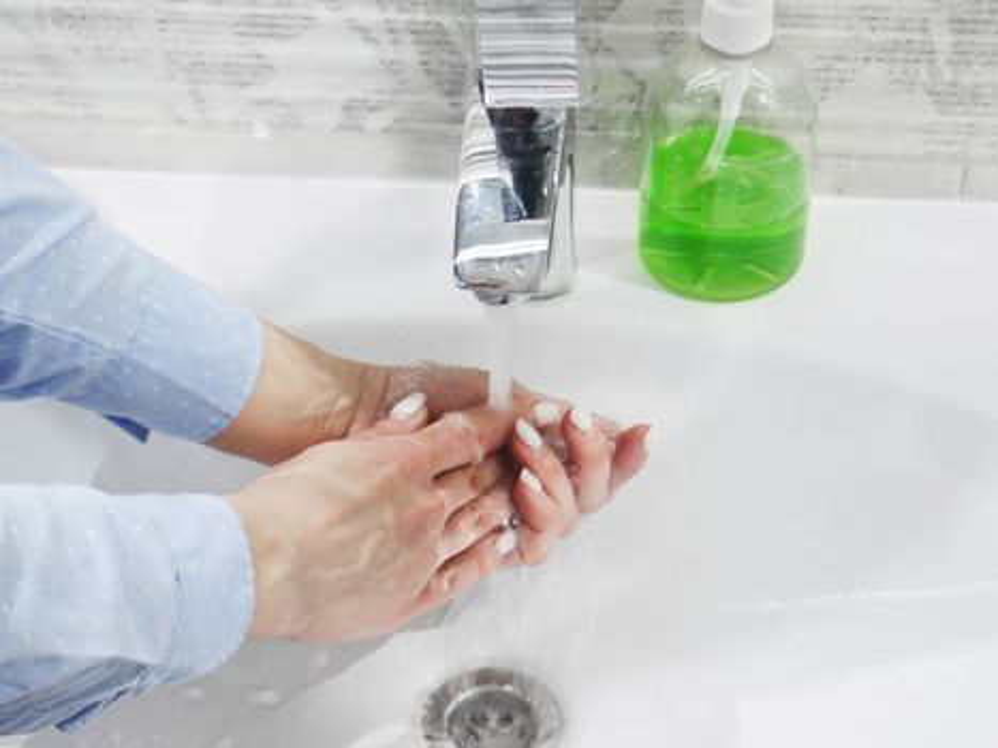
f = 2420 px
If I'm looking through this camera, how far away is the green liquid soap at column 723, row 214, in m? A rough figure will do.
1.35 m
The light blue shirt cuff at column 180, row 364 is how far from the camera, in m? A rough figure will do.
1.29 m
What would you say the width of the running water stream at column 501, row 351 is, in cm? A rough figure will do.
1 cm
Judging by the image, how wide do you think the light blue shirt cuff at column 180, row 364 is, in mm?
88 mm
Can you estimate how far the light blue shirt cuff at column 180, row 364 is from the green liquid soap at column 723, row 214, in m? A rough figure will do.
0.31 m
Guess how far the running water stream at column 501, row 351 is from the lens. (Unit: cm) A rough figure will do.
133 cm
